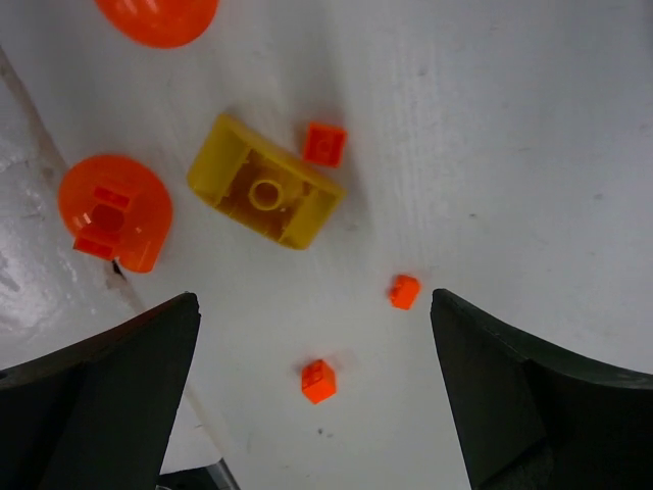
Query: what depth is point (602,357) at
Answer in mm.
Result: 248 millimetres
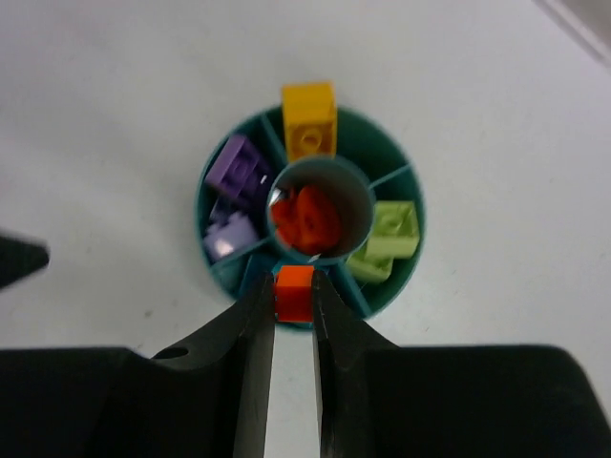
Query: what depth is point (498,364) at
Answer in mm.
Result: 33 millimetres
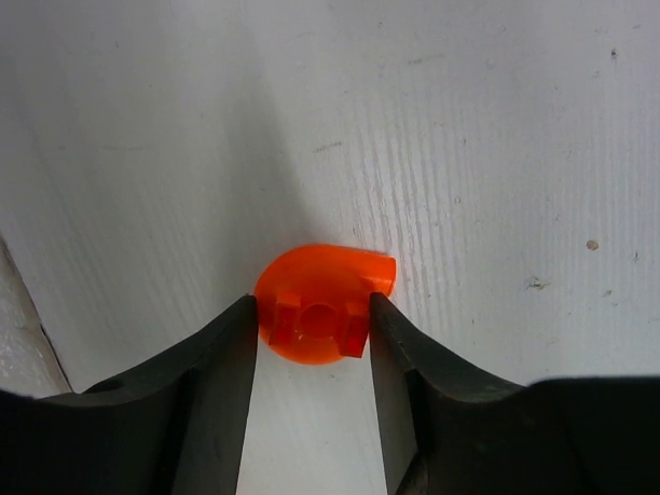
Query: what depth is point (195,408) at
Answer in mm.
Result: 80 millimetres
